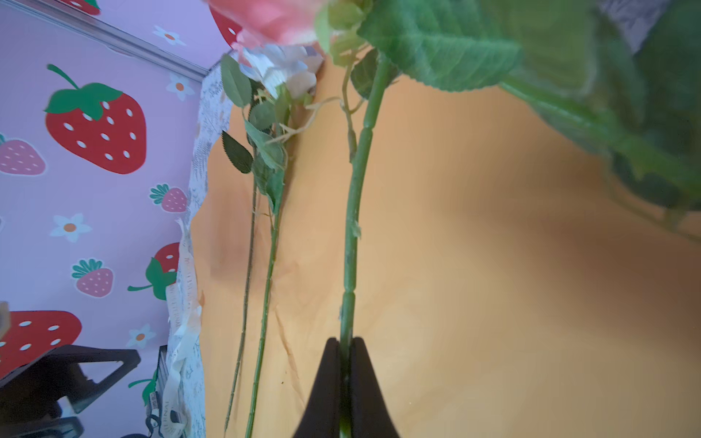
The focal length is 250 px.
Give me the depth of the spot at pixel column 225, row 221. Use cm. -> 42.7 cm
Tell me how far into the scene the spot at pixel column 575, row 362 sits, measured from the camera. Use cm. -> 10.7 cm
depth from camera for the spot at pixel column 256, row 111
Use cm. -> 29.9 cm
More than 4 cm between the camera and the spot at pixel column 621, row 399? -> yes
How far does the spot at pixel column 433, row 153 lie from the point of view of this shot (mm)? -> 162 mm
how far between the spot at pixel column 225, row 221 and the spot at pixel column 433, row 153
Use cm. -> 38.0 cm
